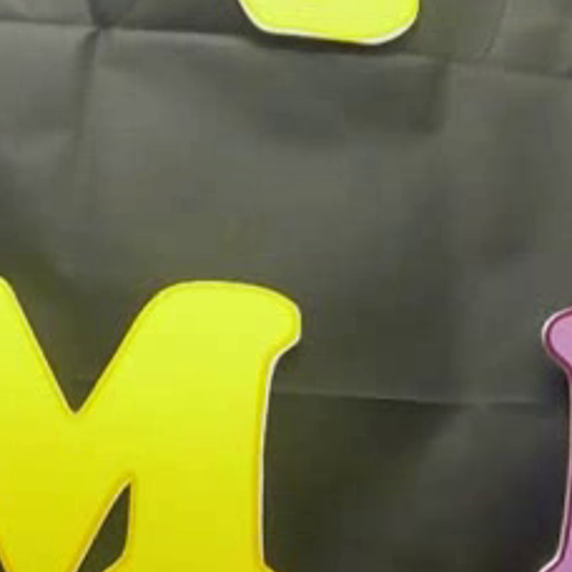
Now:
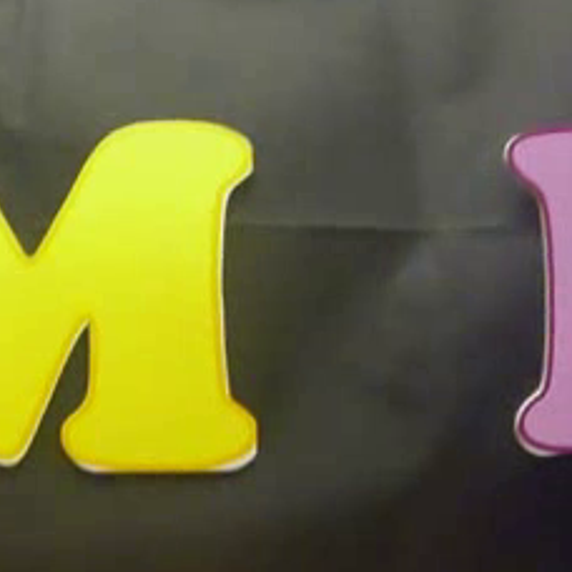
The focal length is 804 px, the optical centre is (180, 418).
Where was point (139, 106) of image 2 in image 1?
[191, 261]
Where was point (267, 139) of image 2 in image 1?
[314, 304]
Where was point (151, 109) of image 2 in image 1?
[203, 265]
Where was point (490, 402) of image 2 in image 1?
[507, 569]
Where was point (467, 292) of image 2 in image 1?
[495, 464]
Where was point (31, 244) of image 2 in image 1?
[76, 399]
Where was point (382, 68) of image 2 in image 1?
[430, 231]
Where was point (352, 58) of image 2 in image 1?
[402, 219]
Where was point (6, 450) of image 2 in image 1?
out of view
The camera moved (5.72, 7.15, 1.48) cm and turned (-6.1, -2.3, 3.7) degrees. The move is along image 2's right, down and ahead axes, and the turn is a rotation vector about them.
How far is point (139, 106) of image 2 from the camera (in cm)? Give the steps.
Same point in image 1: (191, 261)
Lens distortion: too large to triangulate
Estimated depth: about 62.8 cm
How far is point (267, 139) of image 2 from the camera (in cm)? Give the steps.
Same point in image 1: (314, 304)
Lens distortion: too large to triangulate
Estimated depth: about 62.3 cm
